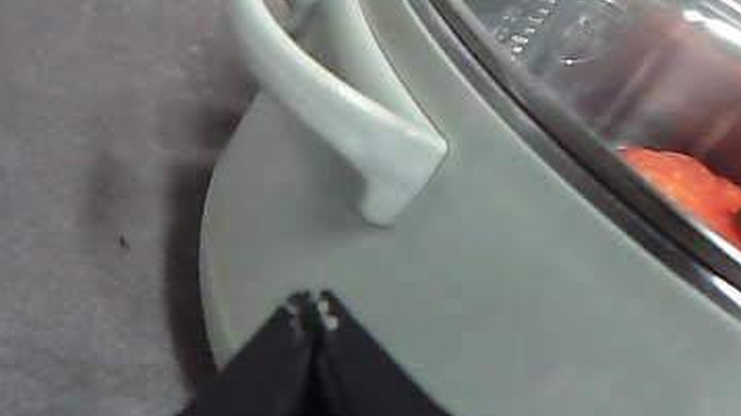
In this wrist-cam shot, is the steamer at column 504, row 299 right of the fingers? Yes or no? Yes
How far does the hand need to go straight ahead to be even with the steamer at column 504, row 299? 54mm
